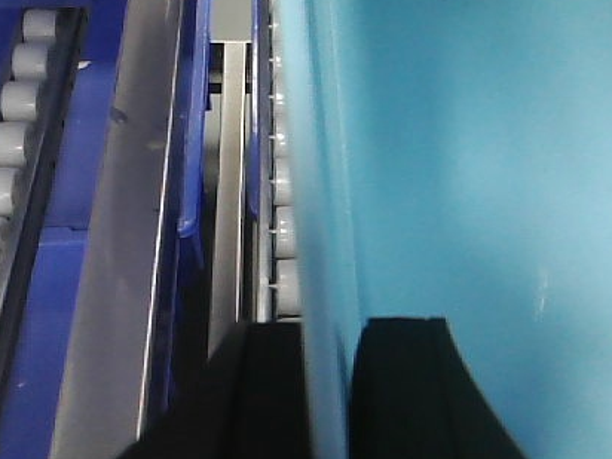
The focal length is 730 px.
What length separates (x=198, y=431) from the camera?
0.09 metres

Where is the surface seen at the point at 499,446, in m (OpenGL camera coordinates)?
(0.021, -0.024, -0.083)

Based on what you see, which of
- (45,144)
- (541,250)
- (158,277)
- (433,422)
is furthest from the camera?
(45,144)

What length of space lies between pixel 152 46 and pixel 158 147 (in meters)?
0.08

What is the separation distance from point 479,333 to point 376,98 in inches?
2.80

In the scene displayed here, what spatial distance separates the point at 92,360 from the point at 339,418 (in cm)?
26.9

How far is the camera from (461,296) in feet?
0.66

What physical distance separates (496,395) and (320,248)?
105mm

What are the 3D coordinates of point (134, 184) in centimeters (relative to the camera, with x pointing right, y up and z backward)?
(-9.1, 2.4, -39.1)

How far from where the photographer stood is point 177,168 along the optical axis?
41.2 cm

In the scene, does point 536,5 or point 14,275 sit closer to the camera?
point 536,5

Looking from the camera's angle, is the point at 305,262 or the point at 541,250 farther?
the point at 541,250

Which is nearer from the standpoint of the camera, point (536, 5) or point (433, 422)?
point (433, 422)

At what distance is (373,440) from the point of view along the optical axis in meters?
0.09

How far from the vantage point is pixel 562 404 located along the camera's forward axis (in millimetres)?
194

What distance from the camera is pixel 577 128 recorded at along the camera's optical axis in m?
0.20

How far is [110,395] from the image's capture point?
32.8 cm

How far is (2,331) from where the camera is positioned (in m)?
0.40

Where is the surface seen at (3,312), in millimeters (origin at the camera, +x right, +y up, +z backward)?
(-160, -43, -401)

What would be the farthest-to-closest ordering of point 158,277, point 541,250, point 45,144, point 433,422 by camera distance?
point 45,144 → point 158,277 → point 541,250 → point 433,422

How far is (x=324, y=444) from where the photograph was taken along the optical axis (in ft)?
0.28

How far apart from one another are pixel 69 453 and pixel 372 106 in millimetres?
201

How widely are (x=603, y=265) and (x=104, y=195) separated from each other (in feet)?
0.87
